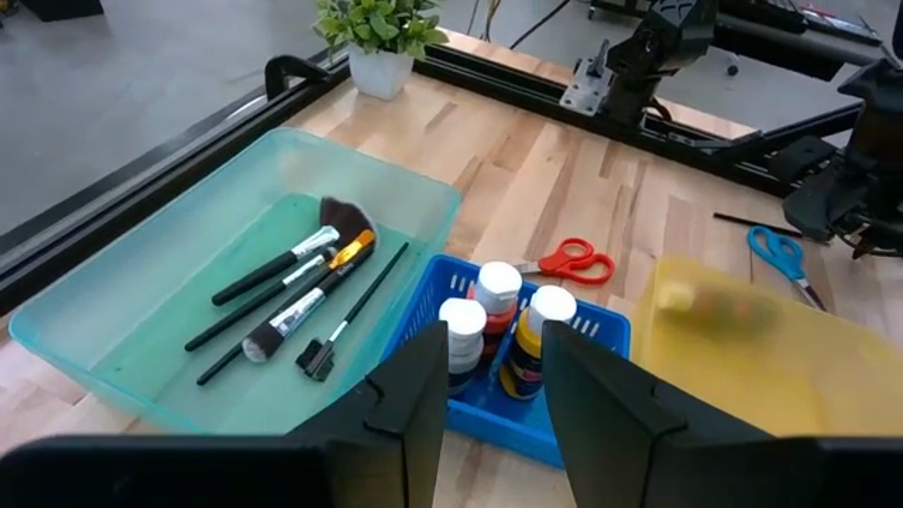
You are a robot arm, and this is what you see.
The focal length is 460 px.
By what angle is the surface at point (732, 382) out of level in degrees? 1 deg
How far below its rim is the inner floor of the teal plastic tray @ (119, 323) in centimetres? 6.3 cm
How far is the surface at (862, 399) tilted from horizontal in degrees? 87 deg
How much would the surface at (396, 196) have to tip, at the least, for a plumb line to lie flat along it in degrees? 4 deg
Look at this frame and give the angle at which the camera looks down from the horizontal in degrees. 46 deg
